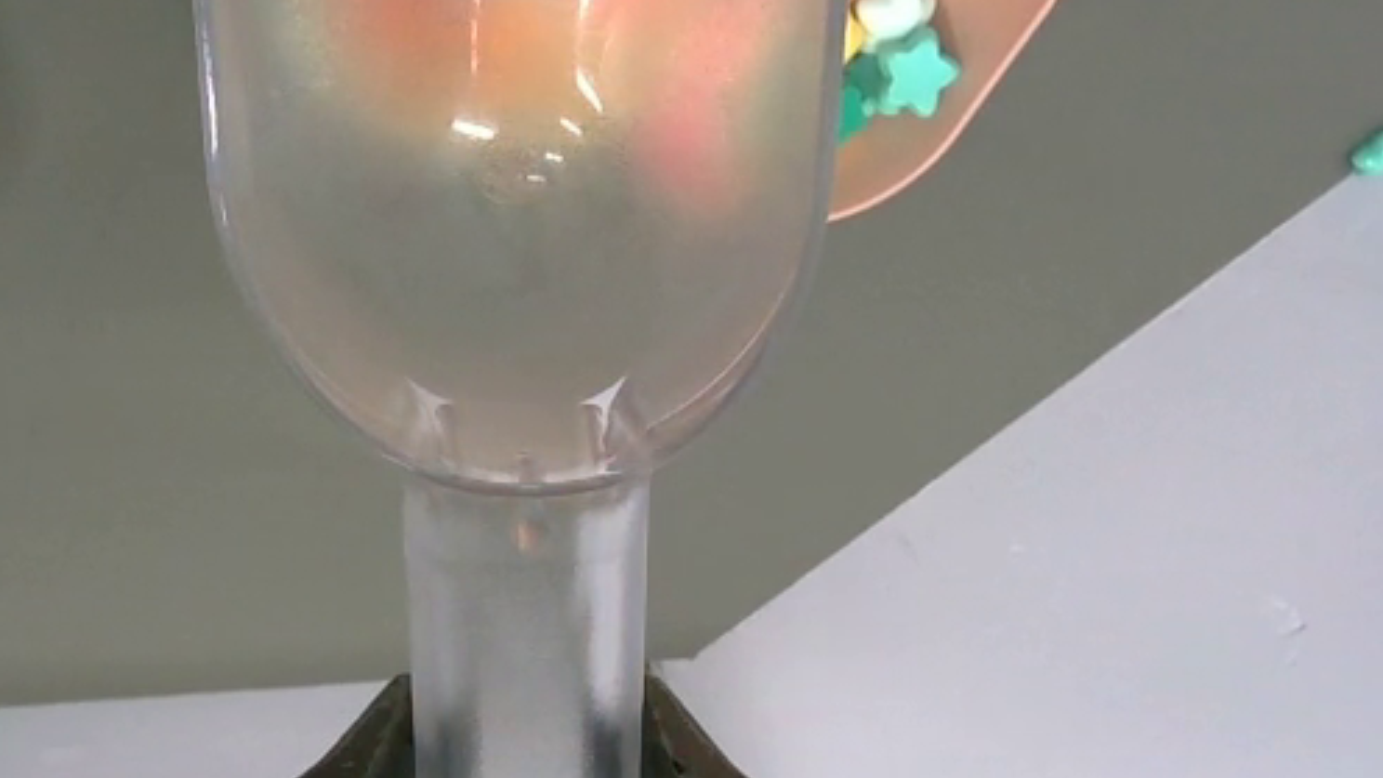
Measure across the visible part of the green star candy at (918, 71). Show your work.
Real size ~ 2.3 cm
Endpoints: (918, 32), (918, 115)
Size in the image = 115 - 32 = 83 px
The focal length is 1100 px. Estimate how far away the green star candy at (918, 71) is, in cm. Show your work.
Distance = focal length * real size / size in the image = 1100 * 2.3 / 83 = 30.5 cm
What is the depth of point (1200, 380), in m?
0.570
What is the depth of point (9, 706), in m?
0.562
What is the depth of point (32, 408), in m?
0.368
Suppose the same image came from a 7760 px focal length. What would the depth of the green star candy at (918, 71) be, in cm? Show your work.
Distance = focal length * real size / size in the image = 7760 * 2.3 / 83 = 215.0 cm
